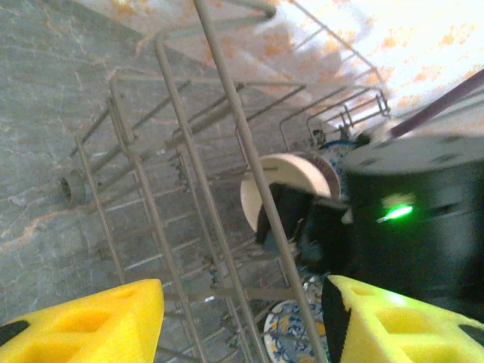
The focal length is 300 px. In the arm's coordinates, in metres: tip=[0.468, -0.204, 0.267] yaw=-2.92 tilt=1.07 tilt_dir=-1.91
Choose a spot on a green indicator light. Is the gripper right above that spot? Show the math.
Green indicator light: pixel (395, 212)
Where the gripper would land: (52, 299)
Error right in the image ≈ 0.051 m
Error up in the image ≈ 0.029 m
Image right, in the arm's axes = (cos(yaw), sin(yaw)) = (cos(-2.92), sin(-2.92)) = (-0.976, -0.220)
Image up, in the arm's axes = (-sin(yaw), cos(yaw)) = (0.220, -0.976)
Move = error right × image right + error up × image up = 0.051 × (-0.976, -0.220) + 0.029 × (0.220, -0.976) = (-0.043, -0.040) m
Goal = tip + move = (0.468, -0.204) + (-0.043, -0.040) = (0.425, -0.244) m
Distance to move = √((-0.043)² + (-0.040)²) = 0.059 m
Lined up (within 0.02 m)? 0.059 ≥ 0.02, so no
